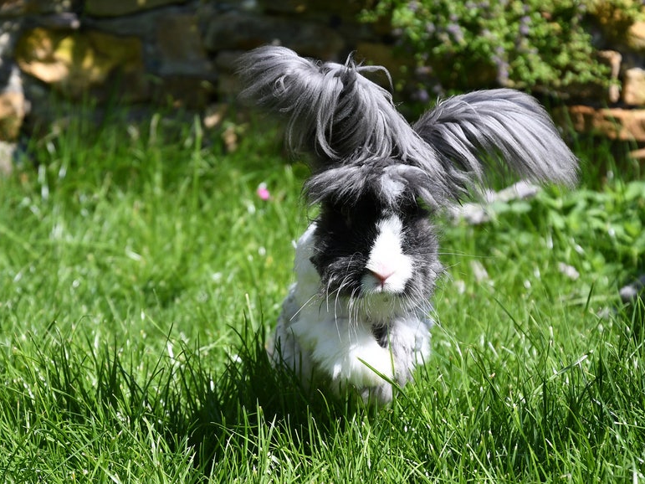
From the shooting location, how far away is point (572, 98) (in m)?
3.66

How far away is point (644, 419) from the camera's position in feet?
5.87

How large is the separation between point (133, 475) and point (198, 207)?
2.13 metres

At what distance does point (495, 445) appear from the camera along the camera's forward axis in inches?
71.2

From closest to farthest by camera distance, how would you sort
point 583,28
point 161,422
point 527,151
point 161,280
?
point 527,151, point 161,422, point 161,280, point 583,28

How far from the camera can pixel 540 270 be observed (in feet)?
10.2

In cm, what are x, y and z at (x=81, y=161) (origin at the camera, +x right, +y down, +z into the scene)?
(-118, -39, 372)

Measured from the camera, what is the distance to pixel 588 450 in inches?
66.2

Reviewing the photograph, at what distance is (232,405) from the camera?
206 cm

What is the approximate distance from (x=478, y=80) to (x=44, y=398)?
2542 mm

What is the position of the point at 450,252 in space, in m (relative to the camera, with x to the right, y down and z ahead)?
(0.31, 0.03, 1.86)

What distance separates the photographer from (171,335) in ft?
8.44

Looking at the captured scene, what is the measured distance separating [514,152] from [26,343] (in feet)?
5.01

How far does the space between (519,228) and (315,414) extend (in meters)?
1.72

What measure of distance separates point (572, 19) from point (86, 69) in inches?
95.8

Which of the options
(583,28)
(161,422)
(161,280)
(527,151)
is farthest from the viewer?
(583,28)

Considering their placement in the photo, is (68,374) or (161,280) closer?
(68,374)

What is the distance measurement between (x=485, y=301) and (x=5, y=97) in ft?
8.56

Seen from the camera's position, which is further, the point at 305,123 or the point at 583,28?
the point at 583,28

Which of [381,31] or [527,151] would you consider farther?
[381,31]

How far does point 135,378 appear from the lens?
2.18 meters

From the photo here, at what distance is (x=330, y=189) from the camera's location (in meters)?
1.58

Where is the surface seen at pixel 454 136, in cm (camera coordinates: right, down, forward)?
(29, -23, 169)
